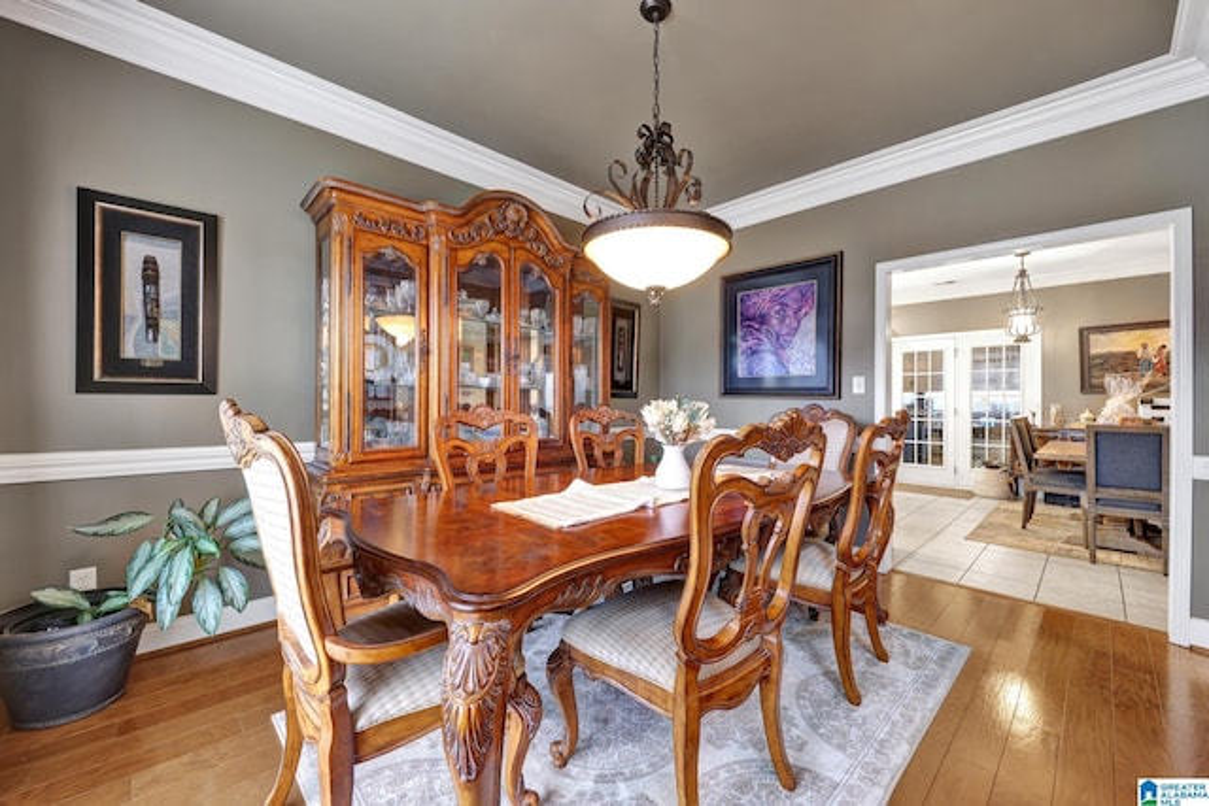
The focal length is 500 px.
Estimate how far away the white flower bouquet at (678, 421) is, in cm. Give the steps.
Endpoints: (644, 424), (715, 418)
Real span ≈ 27.6 cm
Span in pixels = √((715 − 644)² + (424 − 418)²) = 71 px
Depth = focal length × real span ÷ span in pixels = 500 × 27.6 ÷ 71 = 194.4 cm
